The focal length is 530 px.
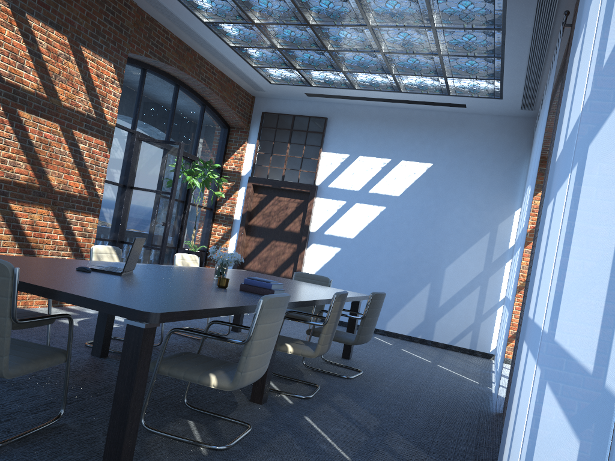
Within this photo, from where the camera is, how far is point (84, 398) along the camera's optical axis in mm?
3494

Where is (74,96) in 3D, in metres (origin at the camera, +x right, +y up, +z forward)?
(-2.73, 1.82, 6.23)

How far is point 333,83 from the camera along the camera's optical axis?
8.76 metres

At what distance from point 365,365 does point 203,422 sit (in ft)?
10.5

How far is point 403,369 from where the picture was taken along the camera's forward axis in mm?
6482

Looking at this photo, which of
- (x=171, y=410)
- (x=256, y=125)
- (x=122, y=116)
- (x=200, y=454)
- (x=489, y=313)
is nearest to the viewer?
(x=200, y=454)

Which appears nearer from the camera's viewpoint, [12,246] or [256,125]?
[12,246]

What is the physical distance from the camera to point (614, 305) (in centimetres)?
93

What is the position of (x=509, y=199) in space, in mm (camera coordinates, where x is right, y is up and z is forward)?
(3312, 855, 8720)

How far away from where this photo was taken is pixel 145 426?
3.11 m

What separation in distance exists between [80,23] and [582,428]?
6.70 metres

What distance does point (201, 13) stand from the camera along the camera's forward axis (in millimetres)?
6920

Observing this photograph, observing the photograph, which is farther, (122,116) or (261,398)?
(122,116)

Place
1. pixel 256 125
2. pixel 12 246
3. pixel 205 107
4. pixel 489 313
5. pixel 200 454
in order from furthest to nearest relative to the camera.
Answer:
pixel 256 125 > pixel 205 107 > pixel 489 313 > pixel 12 246 > pixel 200 454

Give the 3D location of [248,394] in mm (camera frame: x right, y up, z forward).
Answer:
(-472, -1140, 4242)

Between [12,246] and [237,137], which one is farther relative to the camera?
[237,137]

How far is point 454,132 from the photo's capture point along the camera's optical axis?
9.08 m

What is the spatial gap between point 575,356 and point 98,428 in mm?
2681

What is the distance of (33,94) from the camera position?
5710 millimetres

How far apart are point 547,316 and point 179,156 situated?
6631 mm

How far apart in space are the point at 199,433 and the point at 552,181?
2.51 metres

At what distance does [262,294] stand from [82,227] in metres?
3.62

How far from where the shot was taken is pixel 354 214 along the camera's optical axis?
9.58 m
